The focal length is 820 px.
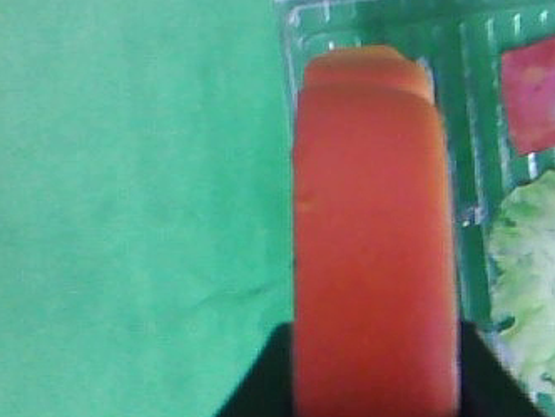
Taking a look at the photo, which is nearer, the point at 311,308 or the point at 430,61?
the point at 311,308

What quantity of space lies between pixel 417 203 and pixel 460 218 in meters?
0.247

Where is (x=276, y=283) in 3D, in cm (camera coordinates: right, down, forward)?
(0.0, 3.0, 33.7)

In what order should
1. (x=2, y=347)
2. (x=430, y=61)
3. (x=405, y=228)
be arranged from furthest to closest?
(x=2, y=347) → (x=430, y=61) → (x=405, y=228)

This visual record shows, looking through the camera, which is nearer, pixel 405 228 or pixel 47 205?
pixel 405 228

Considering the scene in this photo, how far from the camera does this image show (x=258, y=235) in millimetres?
335

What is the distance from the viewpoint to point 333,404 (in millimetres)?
87

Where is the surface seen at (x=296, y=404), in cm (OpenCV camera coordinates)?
(0.2, 2.1, 9.0)

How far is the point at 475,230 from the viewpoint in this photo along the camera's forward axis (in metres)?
0.329

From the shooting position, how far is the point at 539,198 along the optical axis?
0.324 meters

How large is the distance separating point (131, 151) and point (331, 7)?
0.321 ft

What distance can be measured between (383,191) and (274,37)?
9.70 inches

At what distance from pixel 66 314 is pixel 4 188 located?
5.5 cm

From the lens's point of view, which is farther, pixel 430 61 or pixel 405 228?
pixel 430 61

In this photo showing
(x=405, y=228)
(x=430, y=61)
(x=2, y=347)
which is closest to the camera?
(x=405, y=228)

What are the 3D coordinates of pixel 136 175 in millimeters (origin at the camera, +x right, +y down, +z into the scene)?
(-56, -14, 336)

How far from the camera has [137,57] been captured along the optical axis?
1.084 ft

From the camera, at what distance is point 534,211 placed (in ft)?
1.066

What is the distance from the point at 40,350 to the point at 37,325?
10 mm

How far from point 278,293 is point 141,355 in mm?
60

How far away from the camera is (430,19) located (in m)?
0.320

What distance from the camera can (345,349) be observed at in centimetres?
8.7

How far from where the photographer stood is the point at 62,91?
0.334 meters
